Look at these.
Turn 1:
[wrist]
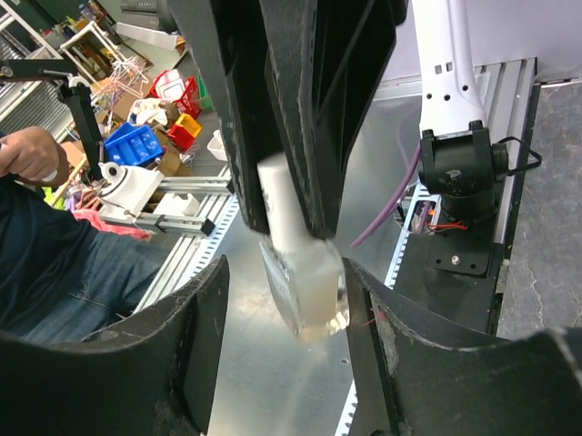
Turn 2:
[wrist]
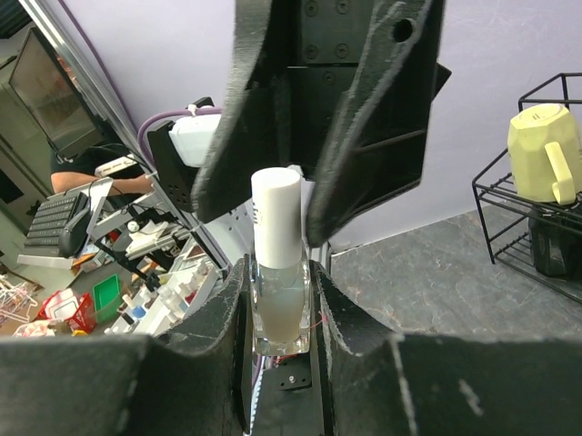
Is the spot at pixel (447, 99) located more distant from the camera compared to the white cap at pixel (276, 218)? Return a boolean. true
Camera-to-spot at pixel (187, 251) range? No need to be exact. 1274 mm
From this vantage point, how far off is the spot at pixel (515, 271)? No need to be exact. 579 mm
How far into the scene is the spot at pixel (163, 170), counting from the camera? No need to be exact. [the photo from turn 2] 438 mm
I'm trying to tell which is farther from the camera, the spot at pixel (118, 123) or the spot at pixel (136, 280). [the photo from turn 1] the spot at pixel (118, 123)
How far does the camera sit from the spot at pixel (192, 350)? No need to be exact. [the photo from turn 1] 77 mm
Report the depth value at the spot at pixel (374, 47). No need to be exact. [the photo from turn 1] 122 mm
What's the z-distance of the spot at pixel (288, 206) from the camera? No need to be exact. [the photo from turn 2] 109 mm
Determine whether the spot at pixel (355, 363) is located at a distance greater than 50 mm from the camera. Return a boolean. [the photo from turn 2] true
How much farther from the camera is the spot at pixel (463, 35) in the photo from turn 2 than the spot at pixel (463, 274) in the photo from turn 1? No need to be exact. 215 mm
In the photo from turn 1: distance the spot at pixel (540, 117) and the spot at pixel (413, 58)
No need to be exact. 254 mm
